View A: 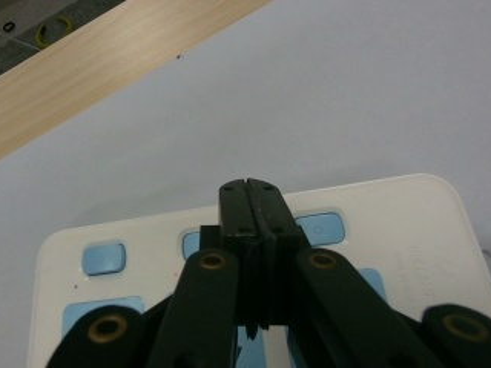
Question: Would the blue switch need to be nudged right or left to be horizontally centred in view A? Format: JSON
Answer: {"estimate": "right"}

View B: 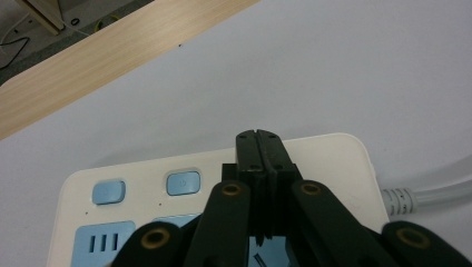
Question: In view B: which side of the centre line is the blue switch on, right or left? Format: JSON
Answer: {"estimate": "left"}

